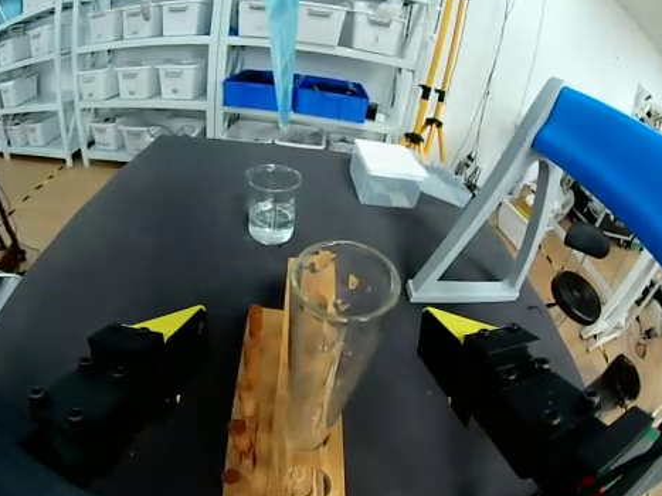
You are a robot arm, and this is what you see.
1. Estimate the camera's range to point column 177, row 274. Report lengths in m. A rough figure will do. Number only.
0.3
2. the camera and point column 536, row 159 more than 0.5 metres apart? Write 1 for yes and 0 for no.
0
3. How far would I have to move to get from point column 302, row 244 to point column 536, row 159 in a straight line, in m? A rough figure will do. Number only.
0.3
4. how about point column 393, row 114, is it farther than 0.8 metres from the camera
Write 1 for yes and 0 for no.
1
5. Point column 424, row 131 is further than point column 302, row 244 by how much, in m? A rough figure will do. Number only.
1.5
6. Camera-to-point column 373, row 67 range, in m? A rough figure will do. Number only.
1.9
